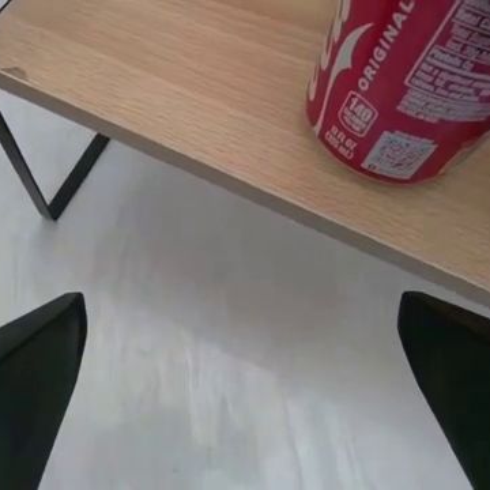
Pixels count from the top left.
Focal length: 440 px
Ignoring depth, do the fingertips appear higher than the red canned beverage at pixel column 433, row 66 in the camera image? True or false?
false
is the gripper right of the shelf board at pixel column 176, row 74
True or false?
true
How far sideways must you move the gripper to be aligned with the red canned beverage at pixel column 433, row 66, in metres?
right by 0.051 m
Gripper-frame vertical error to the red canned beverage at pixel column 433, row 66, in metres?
up by 0.060 m
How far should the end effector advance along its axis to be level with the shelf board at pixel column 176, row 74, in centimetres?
9.7 cm
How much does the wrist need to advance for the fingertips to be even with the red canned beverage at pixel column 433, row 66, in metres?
0.031 m
